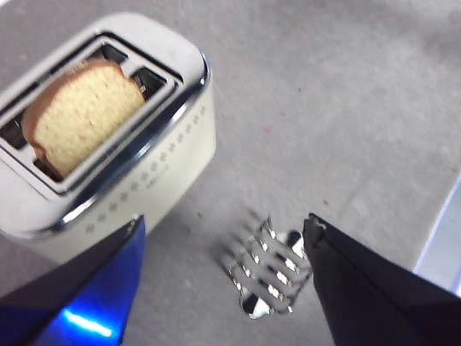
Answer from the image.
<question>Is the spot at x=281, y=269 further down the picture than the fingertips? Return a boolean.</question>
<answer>true</answer>
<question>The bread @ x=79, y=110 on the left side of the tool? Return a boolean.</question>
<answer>true</answer>
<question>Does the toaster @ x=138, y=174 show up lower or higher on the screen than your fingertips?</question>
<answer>higher</answer>
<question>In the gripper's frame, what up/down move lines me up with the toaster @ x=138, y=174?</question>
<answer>down 76 mm</answer>
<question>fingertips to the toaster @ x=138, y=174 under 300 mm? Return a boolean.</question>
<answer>true</answer>
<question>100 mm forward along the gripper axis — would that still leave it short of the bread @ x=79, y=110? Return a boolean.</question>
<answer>true</answer>
